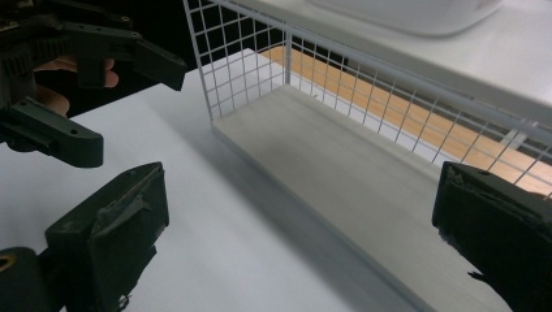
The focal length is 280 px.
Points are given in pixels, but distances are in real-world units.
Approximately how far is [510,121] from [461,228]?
8.1 cm

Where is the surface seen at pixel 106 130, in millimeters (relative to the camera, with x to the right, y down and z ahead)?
(-253, -37, 420)

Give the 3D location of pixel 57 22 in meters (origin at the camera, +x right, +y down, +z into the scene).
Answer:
(-0.137, -0.084, 0.177)

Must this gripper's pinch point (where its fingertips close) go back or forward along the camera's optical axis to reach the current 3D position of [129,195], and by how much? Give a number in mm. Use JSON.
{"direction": "back", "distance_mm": 43}

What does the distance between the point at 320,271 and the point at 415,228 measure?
0.344ft

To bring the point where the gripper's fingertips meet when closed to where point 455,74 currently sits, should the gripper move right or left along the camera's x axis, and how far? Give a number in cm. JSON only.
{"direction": "right", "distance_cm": 7.6}

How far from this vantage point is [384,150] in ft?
1.176

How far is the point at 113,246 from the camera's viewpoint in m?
0.062

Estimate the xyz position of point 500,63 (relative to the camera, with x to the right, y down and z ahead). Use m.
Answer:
(0.108, -0.045, 0.135)

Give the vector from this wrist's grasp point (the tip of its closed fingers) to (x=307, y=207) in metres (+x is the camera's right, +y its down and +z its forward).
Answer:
(0.026, 0.050, 0.195)

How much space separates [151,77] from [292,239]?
201 millimetres

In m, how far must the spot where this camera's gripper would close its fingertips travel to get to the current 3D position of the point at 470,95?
0.091

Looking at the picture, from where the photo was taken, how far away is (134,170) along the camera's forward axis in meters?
0.080

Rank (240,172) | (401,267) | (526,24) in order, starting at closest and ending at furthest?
(526,24)
(401,267)
(240,172)

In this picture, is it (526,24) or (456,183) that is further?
(526,24)

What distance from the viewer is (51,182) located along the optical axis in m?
0.351

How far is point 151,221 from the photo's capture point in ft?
0.254

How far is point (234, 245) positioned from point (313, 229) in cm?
8.3

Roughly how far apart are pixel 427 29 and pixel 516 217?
0.407 feet

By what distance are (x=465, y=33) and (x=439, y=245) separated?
0.642 feet

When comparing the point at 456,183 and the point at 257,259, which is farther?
the point at 257,259

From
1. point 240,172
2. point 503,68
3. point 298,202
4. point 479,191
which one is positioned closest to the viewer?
point 479,191

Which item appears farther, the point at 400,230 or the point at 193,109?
the point at 193,109

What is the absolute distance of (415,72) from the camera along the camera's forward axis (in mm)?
145

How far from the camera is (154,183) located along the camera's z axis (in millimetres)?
79

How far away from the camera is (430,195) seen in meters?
0.309

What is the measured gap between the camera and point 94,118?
1.449ft
